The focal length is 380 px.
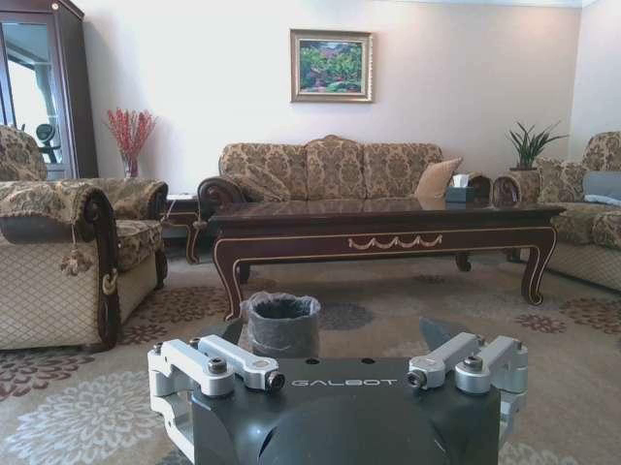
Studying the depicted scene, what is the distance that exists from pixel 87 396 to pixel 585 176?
9.520 feet

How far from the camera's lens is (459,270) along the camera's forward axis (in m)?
2.532

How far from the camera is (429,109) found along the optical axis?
3.627 meters

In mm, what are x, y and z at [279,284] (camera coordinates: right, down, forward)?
(-188, 283, 2298)

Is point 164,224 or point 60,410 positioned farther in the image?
point 164,224

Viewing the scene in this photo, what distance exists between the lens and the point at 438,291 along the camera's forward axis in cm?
210.0

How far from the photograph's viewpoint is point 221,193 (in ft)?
8.698

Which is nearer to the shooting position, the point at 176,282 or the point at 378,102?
the point at 176,282

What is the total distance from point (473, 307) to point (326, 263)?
1.115 meters

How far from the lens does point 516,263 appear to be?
268.2 centimetres

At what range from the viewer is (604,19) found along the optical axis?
11.279 ft

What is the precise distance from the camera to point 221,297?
6.730ft

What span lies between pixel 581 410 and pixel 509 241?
88.6 cm

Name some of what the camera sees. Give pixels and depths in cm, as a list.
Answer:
- bin (279,325): 107.8 cm

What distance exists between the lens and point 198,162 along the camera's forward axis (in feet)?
11.279

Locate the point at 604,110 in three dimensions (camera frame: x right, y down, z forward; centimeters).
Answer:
(268.5, -116.2, 345.3)

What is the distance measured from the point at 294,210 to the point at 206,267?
118.9 centimetres
